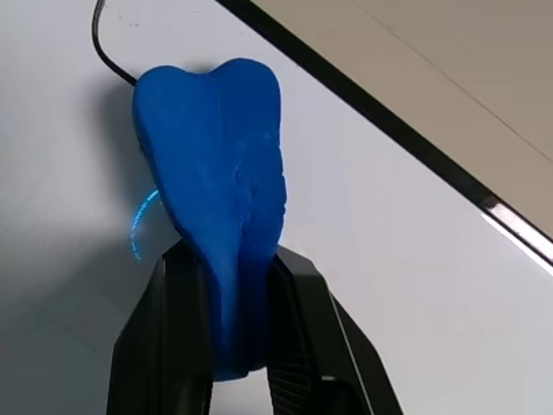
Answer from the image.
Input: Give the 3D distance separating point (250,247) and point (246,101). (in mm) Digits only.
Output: 42
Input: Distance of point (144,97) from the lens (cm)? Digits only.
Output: 13
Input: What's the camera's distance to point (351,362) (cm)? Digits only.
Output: 9
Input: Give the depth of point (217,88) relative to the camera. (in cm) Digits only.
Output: 14
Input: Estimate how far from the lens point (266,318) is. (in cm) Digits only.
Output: 12
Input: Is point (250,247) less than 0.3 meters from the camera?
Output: yes
